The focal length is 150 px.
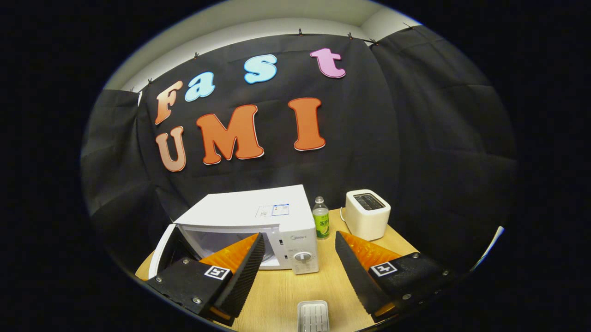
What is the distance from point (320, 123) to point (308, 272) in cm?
75.8

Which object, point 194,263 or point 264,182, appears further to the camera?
point 264,182

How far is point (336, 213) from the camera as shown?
718 millimetres

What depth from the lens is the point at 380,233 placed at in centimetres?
43.2

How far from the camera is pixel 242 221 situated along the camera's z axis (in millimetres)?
333

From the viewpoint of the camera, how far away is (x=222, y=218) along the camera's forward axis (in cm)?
34.8

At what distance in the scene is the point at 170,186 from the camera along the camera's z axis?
784 millimetres

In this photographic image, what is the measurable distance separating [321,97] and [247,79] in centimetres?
43.9

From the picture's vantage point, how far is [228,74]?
2.085 feet

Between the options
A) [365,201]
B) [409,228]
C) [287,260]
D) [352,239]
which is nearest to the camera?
[352,239]

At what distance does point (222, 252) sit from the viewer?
0.098 m

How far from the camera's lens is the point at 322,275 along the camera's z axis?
0.342 m

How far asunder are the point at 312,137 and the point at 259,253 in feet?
2.302

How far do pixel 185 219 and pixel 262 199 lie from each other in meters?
0.273

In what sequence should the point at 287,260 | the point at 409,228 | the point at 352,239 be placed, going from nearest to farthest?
the point at 352,239 < the point at 287,260 < the point at 409,228

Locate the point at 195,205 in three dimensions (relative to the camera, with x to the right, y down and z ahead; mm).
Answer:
(-382, 155, 445)

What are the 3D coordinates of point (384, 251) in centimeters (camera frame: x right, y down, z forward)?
(7.4, 7.7, 8.9)

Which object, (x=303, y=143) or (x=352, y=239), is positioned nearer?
(x=352, y=239)

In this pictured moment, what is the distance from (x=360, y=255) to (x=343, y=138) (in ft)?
2.510

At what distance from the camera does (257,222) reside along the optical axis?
0.324m

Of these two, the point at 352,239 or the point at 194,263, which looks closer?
the point at 194,263

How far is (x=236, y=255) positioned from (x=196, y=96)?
0.999m

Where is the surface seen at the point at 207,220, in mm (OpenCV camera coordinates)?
(-249, 161, 335)
